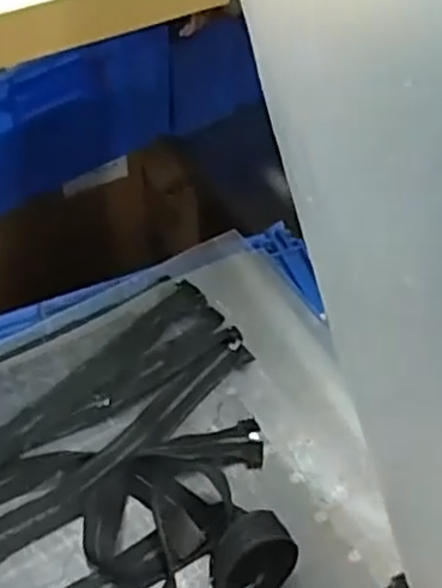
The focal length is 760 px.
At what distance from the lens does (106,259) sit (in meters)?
1.247

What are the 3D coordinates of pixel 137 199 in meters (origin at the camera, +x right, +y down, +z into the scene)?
(-0.133, -0.150, 1.206)

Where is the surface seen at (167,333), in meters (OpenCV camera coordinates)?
(-0.051, 0.037, 0.719)

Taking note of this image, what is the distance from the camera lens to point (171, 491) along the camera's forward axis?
0.626 meters

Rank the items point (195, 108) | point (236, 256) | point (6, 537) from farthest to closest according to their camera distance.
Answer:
point (195, 108), point (236, 256), point (6, 537)

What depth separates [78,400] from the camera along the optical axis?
683 millimetres

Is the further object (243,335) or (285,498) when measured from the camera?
(243,335)

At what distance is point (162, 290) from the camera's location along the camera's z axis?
0.755m

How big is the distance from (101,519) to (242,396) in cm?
16.6

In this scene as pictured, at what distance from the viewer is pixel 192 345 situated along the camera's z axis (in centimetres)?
71.2

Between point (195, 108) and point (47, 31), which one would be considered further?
point (195, 108)

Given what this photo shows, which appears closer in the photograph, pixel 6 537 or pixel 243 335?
pixel 6 537

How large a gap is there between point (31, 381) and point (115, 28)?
0.331 metres

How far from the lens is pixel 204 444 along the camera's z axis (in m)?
0.644

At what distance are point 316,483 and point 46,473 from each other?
8.99 inches

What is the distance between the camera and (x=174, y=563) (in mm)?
589

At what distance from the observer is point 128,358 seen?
2.322ft

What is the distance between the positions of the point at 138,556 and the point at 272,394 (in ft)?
0.600

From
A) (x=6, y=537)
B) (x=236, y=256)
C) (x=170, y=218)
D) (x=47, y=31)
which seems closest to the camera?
(x=47, y=31)

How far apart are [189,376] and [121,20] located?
12.54 inches

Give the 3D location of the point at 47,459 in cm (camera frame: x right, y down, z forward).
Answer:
(-14.9, 14.2, 65.3)

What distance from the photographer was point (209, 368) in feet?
2.297

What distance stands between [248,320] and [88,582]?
0.276 metres
